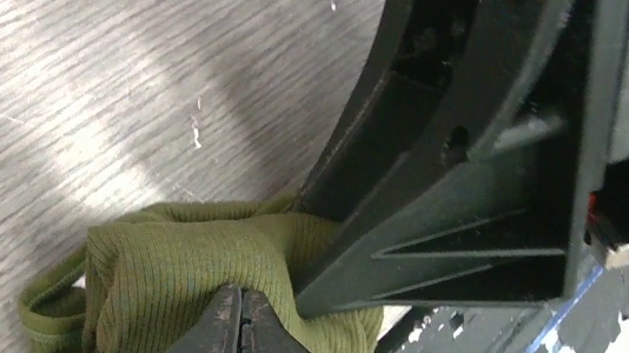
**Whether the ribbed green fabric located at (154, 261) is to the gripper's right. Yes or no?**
No.

